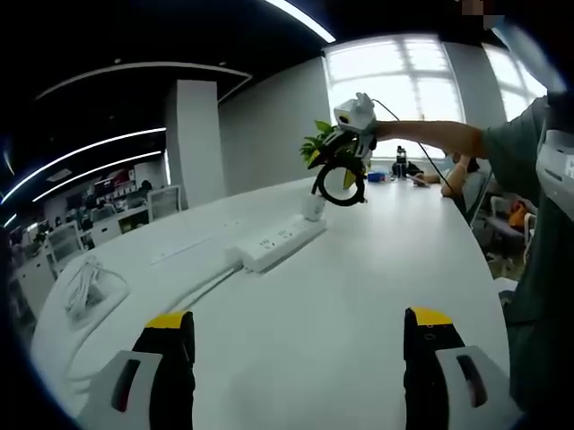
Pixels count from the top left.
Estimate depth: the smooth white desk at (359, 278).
23.1 cm
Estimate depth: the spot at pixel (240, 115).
291.3 cm
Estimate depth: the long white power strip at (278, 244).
30.4 cm
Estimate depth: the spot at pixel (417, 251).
26.9 cm
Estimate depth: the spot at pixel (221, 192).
301.3 cm
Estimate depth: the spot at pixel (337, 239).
35.2 cm
